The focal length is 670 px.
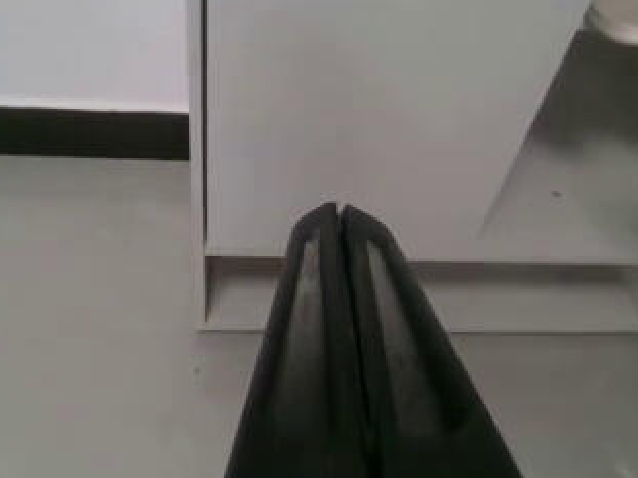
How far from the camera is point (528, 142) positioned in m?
0.651

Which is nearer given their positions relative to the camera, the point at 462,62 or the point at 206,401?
the point at 462,62

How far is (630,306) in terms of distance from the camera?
2.315ft

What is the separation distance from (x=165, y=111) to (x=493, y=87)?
14.98 inches

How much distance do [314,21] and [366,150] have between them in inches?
4.21

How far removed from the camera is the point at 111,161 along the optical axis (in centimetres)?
71.7

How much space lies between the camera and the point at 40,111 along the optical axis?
67.7 cm

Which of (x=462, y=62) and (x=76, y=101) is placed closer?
(x=462, y=62)

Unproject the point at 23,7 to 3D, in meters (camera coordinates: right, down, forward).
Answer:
(-0.275, -0.215, 0.604)

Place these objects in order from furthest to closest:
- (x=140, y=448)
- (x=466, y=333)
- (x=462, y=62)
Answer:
(x=466, y=333) > (x=140, y=448) > (x=462, y=62)

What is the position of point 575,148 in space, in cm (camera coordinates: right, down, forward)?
(24.4, -8.7, 65.5)

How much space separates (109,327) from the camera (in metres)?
0.611

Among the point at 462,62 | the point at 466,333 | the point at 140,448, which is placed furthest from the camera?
the point at 466,333

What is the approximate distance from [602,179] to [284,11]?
1.288 feet

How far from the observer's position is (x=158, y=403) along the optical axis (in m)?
0.574

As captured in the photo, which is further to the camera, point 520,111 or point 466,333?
point 466,333

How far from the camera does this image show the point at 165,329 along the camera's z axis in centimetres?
61.9

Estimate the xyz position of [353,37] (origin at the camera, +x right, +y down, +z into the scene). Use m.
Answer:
(0.019, -0.118, 0.394)

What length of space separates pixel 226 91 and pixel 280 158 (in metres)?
0.067

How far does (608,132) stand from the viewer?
0.672 m

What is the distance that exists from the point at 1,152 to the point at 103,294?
0.215 metres

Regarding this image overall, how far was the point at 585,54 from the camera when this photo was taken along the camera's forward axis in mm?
724

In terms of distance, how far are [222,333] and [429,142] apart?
28.1 cm
